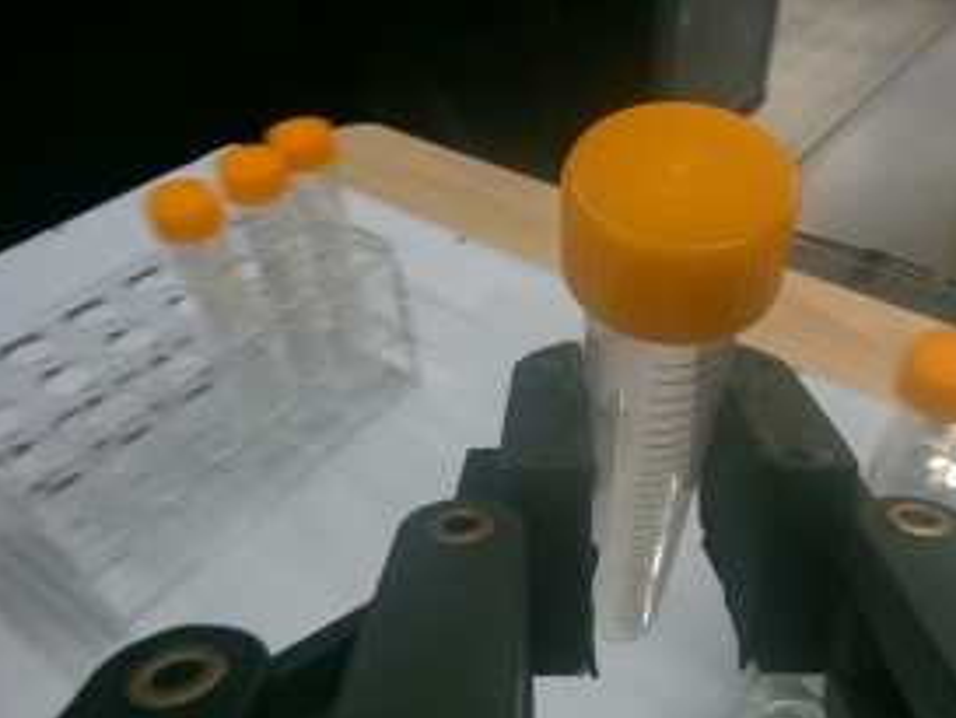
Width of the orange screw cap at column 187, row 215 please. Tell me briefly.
About 2.0 centimeters.

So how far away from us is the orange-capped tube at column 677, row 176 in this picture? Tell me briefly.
Maybe 5.7 centimeters.

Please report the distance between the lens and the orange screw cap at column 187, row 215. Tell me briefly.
Around 22.3 centimeters.

